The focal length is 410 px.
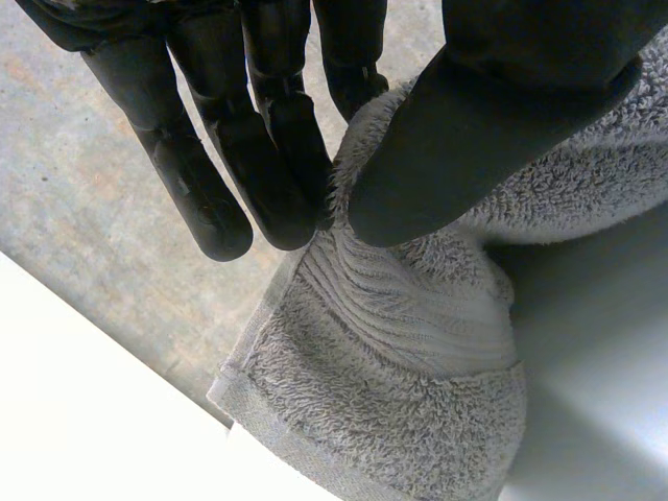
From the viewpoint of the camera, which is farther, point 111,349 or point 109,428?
point 111,349

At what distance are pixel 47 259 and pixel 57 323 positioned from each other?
115 mm

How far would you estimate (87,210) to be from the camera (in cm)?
62.4

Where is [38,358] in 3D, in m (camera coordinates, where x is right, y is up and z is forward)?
(-0.357, -0.126, 0.488)

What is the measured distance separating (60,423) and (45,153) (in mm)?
396

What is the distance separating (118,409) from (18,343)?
0.461 feet

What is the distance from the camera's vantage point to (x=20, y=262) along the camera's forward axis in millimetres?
616

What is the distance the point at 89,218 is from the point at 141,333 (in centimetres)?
19.7

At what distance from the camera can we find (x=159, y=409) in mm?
584

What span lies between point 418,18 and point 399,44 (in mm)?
53

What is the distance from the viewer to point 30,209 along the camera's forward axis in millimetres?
611

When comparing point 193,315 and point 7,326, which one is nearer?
point 7,326

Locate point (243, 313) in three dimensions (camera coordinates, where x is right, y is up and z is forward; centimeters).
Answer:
(-15.2, -9.9, 68.2)

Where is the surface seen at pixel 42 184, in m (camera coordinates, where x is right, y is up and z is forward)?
(-0.439, 0.105, 0.609)

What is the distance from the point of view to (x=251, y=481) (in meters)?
0.485

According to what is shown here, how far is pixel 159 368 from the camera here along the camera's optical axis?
0.670 meters

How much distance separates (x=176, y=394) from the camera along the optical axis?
65.6 cm

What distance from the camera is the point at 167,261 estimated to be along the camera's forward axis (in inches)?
25.67

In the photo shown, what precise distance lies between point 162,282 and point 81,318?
128 mm

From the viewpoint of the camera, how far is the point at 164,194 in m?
0.638
